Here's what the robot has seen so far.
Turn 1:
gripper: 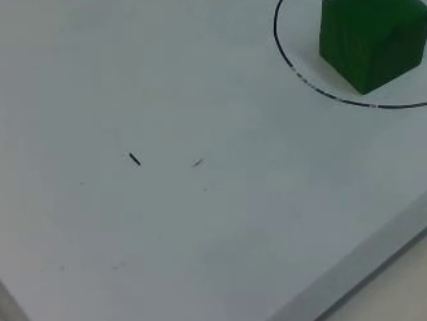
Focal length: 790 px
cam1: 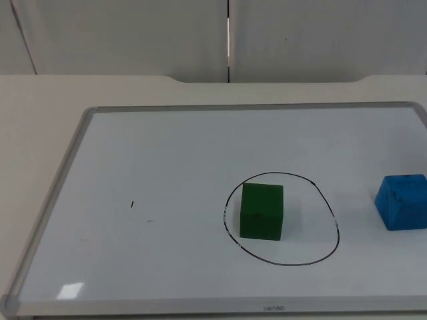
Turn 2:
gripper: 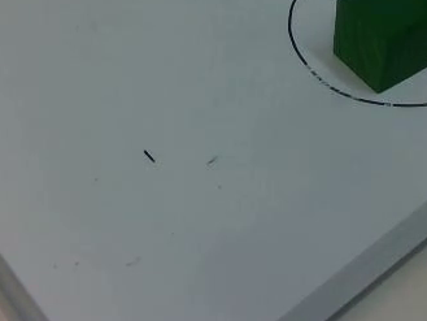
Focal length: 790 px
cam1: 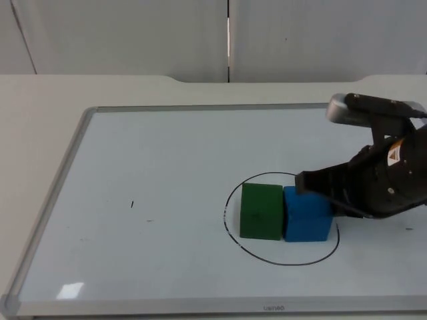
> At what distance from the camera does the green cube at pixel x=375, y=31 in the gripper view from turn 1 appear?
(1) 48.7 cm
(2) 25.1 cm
1
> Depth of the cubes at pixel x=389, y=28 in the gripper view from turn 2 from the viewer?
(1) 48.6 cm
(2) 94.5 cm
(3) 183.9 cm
1
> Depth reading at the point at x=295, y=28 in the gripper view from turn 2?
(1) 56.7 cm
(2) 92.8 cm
1
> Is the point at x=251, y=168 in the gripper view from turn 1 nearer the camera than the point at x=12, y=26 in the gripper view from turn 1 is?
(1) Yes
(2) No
1
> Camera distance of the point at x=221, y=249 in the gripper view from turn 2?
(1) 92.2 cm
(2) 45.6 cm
2
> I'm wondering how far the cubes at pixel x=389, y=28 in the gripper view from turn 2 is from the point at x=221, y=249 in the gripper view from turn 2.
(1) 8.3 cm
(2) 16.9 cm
2
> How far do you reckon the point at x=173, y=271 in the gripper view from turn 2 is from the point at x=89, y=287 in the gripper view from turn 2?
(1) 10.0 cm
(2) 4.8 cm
2
